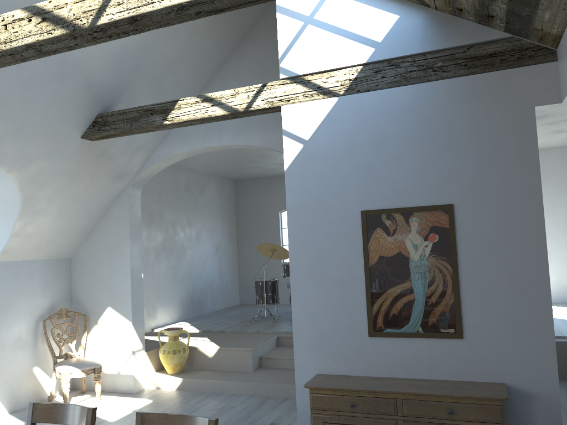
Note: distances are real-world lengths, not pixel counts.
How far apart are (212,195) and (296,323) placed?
6846 mm

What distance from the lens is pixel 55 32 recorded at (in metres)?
2.85

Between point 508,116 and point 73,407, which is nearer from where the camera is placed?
point 73,407

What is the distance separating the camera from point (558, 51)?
3607 mm

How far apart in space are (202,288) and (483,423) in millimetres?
7353

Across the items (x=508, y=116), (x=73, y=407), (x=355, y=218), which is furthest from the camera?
(x=355, y=218)

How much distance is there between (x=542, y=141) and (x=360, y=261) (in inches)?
249

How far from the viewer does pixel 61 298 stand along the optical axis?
6.70 meters

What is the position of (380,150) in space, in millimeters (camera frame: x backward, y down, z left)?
(-4100, -520, -807)

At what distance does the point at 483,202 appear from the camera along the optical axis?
379 cm

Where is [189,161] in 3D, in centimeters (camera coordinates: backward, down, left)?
(-897, -93, 172)

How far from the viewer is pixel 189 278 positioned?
31.8 feet

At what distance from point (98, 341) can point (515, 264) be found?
535 centimetres

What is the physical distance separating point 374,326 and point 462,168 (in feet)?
4.78

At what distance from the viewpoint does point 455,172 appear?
3873 mm

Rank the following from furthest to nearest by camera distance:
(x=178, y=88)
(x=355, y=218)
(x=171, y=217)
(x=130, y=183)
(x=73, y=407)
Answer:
(x=171, y=217) > (x=130, y=183) > (x=178, y=88) > (x=355, y=218) > (x=73, y=407)

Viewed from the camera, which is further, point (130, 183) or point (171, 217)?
point (171, 217)

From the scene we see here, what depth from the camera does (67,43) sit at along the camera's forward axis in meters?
2.94

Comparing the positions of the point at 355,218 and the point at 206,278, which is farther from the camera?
the point at 206,278

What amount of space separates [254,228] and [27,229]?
6214mm

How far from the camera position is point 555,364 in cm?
356

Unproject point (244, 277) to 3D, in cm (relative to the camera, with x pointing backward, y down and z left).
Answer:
(-1160, 154, 92)

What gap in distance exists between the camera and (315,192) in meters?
4.29
